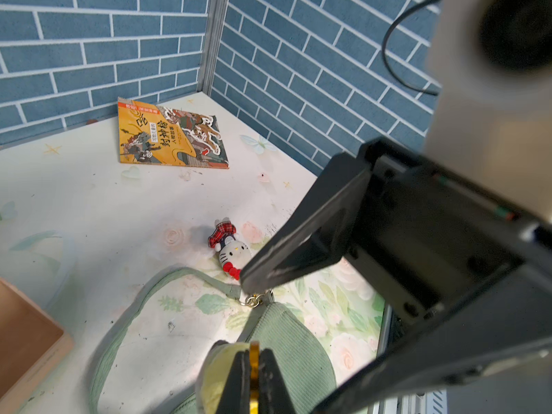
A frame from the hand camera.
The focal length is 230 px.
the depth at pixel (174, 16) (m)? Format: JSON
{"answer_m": 0.547}
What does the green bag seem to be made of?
Ribbed fabric
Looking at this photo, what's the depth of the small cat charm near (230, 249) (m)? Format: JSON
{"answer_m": 0.383}
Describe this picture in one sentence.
A dark gripper reaches over a floral-patterned white surface holding a green bag with a strap, a small white and red character charm and an orange booklet, with blue brick-patterned walls behind.
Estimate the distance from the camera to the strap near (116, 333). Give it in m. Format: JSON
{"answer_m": 0.267}
